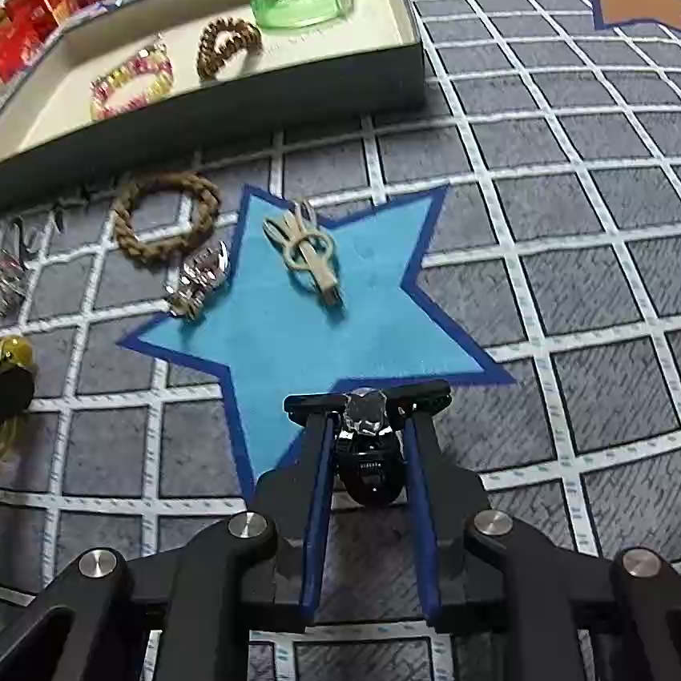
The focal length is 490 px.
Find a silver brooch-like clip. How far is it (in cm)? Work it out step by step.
Location: (202, 271)
Endpoints: (172, 315), (225, 243)
Size in the image = √((225 - 172)² + (315 - 243)²) = 89 px
Real size ≈ 3.4 cm
Distance = focal length × real size / size in the image = 490 × 3.4 / 89 = 18.7 cm
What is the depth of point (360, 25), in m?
0.278
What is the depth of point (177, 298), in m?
0.176
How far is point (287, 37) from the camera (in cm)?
28.2
